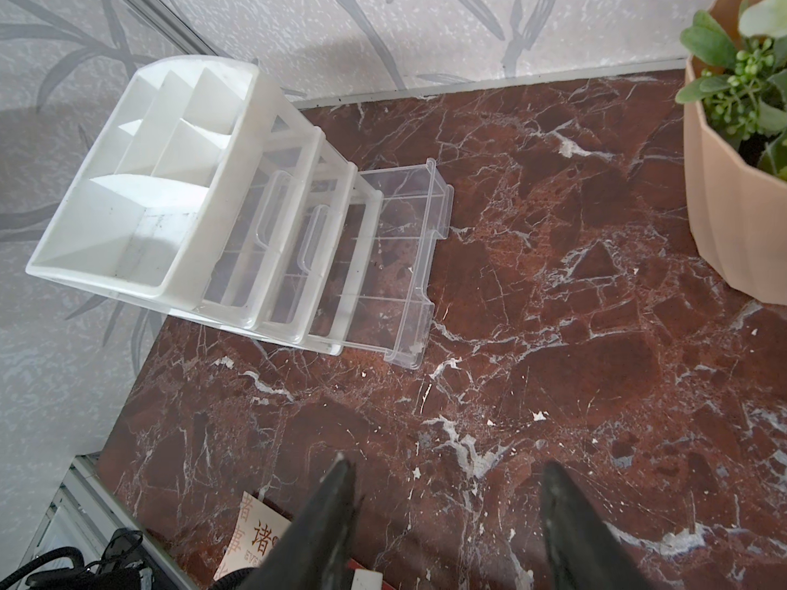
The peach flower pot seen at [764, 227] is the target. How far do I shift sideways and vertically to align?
right 18.3cm / up 1.3cm
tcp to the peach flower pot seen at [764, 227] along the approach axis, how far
13.6cm
